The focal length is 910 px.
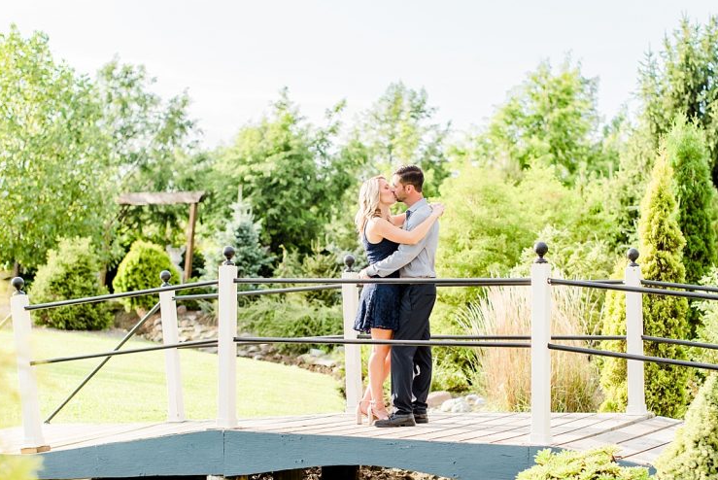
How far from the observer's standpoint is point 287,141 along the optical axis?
81.0 ft

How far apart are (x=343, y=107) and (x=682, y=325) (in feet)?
61.3

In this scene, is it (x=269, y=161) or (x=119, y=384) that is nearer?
(x=119, y=384)

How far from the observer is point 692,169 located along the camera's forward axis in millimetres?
11703

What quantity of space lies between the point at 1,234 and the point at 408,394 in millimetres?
14786

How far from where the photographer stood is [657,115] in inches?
544

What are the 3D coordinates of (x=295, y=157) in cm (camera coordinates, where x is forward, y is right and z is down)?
(2444, -168, -220)

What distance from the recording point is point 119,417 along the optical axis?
33.0 feet

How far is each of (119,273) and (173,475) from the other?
43.7ft

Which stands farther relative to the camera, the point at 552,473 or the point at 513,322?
the point at 513,322

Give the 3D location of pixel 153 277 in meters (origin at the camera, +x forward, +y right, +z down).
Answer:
(19.10, -4.28, 0.79)

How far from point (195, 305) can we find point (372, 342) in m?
15.8

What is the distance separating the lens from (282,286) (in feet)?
67.9

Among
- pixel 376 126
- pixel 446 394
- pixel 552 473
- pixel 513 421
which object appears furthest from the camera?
pixel 376 126

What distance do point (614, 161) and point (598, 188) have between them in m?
6.82

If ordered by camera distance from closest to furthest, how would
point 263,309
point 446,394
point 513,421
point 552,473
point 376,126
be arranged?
point 552,473 → point 513,421 → point 446,394 → point 263,309 → point 376,126

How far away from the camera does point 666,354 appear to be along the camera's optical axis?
30.9 ft

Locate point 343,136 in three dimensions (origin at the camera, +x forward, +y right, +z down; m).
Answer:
(27.25, -0.46, -3.09)

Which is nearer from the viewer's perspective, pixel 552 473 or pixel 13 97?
pixel 552 473

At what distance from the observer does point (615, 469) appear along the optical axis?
14.8 ft

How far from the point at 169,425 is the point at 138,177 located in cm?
2344

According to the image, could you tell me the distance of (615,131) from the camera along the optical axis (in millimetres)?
24666

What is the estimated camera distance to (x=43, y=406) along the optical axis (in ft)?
34.4
